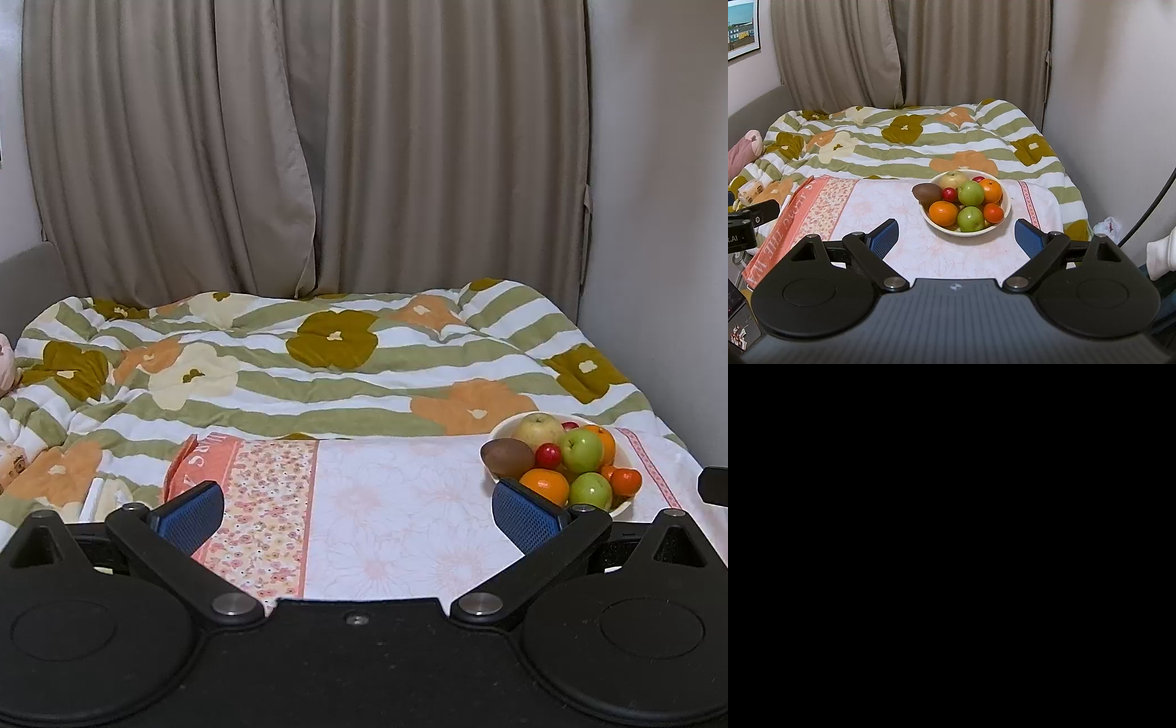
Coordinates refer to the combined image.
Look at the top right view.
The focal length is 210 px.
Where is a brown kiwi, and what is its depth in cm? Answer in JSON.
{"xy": [927, 192], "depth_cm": 42.4}
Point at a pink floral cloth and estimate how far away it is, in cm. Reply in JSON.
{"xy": [901, 212], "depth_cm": 46.0}
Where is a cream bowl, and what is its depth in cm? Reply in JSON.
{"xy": [1004, 215], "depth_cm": 41.0}
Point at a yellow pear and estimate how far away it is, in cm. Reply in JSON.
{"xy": [952, 179], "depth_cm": 45.0}
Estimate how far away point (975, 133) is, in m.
1.015
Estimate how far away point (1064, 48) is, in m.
0.980
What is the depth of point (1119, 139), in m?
0.652
